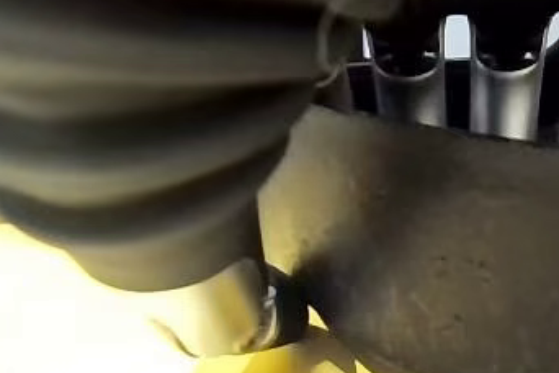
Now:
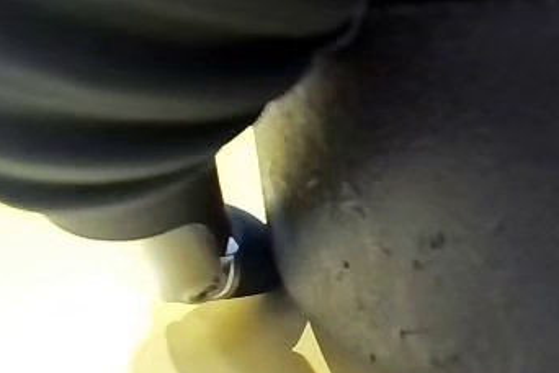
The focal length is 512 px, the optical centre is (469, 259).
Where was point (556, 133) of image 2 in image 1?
moved
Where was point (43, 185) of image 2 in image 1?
on the gripper
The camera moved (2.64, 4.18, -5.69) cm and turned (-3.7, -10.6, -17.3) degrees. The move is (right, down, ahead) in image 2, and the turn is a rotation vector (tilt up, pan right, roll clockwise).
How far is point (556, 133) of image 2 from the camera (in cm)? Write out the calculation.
Match in image 1: it moved, so can't triangulate
Depth by eye ≈ 8.0 cm
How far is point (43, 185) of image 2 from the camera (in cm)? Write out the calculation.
Match in image 1: it moves with the camera, so can't triangulate
Depth by eye ≈ 8.2 cm
